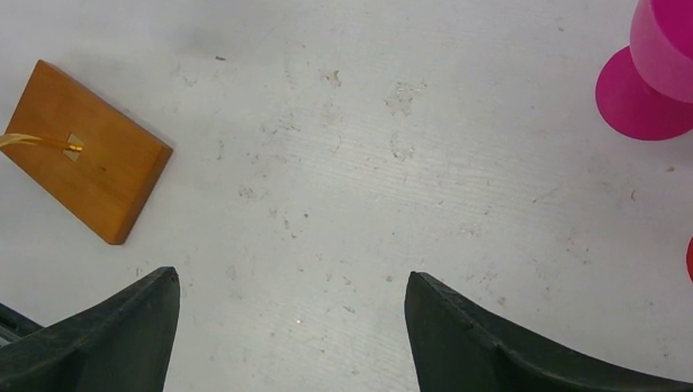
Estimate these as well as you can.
Tell me the distance from the viewpoint to the surface at (411,161). Reply in plain English. Its depth is about 42.5 cm.
What is the direct line distance between the surface at (329,208) and the surface at (411,161)? Reply in plain English. Approximately 8.3 cm.
is the surface at (329,208) more distant from the lens than the surface at (455,343)
Yes or no? Yes
Can you tell if the surface at (378,267) is more than 21 cm away from the camera? Yes or no? Yes
Estimate the distance between the camera and the surface at (99,163). Reply in plain English. Depth: 50.0 cm.
